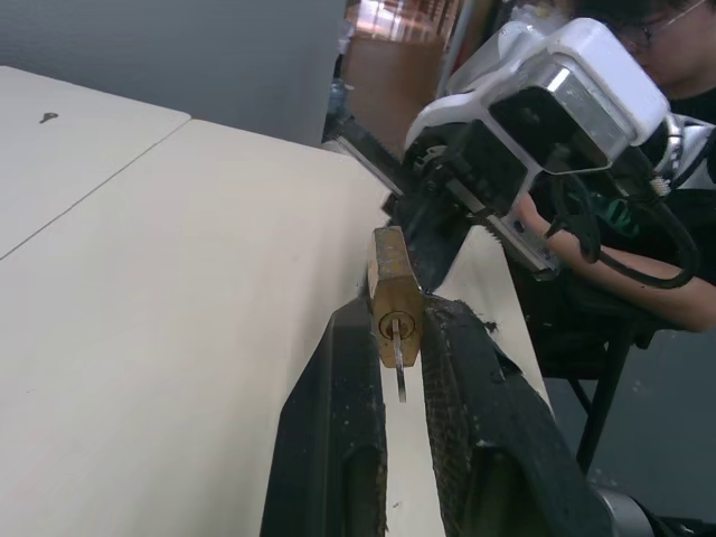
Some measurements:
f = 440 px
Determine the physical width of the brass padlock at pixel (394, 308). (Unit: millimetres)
11 millimetres

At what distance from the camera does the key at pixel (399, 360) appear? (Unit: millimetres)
94 millimetres

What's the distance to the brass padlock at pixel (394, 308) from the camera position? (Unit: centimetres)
9.6 centimetres

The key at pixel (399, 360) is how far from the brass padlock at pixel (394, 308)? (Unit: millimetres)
11 millimetres

